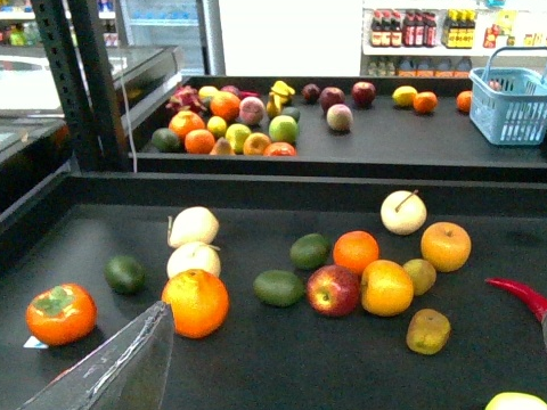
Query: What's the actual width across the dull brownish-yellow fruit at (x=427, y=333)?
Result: 6 centimetres
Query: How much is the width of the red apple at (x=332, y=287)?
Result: 8 centimetres
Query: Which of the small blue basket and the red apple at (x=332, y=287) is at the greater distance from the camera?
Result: The small blue basket
